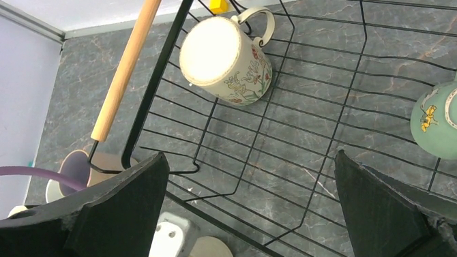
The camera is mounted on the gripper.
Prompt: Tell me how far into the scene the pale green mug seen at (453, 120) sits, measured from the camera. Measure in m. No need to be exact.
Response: The depth is 0.30 m.

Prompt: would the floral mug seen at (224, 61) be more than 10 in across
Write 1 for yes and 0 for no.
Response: 0

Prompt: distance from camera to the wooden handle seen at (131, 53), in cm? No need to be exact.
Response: About 38 cm from the camera.

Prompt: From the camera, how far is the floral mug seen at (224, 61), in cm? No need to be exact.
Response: Somewhere near 39 cm.

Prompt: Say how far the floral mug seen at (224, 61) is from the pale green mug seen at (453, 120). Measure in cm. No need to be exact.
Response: Around 27 cm, point to point.

